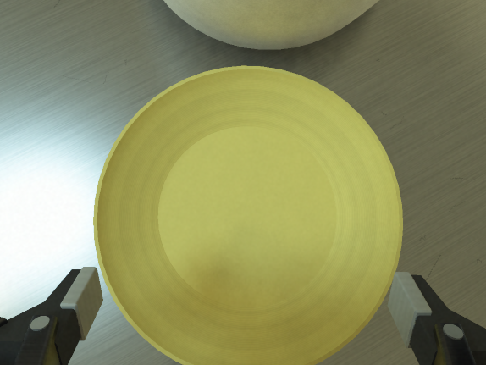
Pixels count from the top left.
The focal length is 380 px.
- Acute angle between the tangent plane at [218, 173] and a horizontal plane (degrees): 0°
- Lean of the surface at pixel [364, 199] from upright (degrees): 61°
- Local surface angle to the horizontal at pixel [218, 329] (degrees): 28°
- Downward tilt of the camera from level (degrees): 83°
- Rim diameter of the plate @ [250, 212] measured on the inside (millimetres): 147 mm
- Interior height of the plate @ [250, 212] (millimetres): 17 mm
